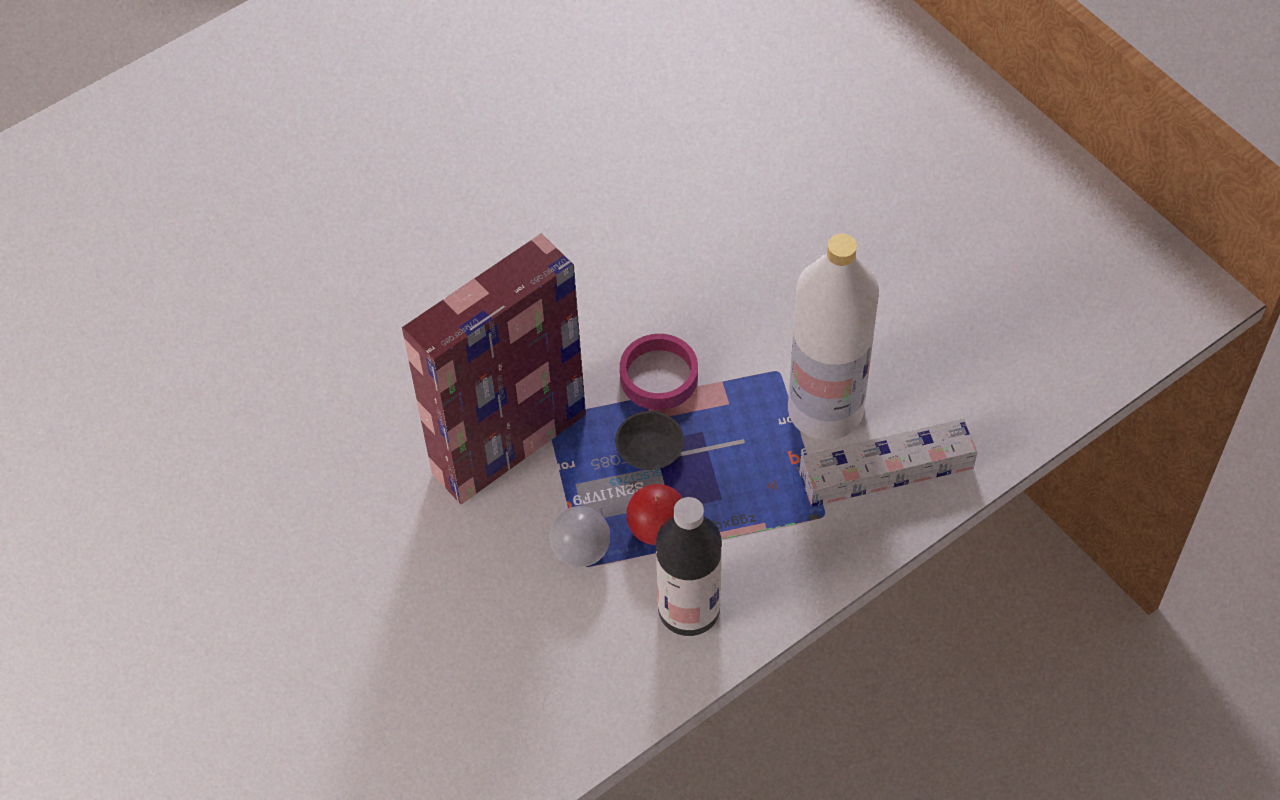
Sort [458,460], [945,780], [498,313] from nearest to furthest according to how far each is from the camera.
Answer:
[498,313]
[458,460]
[945,780]

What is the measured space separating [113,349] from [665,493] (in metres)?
0.70

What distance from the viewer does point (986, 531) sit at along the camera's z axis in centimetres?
320.5

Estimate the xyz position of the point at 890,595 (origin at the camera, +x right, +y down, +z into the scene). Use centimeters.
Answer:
(38.2, 29.8, 314.8)

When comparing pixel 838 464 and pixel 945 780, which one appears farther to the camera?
pixel 945 780

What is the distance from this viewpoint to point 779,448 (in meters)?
2.37

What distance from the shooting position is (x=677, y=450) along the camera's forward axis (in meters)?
2.35

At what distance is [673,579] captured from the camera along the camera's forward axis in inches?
84.16

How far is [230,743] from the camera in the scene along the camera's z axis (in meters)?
2.18

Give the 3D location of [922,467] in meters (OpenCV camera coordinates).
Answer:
(0.316, 0.076, 2.310)

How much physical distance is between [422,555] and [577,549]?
185 millimetres

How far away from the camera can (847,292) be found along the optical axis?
84.94 inches

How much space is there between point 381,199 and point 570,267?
1.666 ft

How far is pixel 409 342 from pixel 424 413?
13.4 centimetres

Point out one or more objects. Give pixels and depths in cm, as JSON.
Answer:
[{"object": "ball", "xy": [580, 536], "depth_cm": 223.6}]

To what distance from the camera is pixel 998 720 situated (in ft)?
9.95

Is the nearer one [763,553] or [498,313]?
[498,313]

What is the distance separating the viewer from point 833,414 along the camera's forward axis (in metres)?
2.32
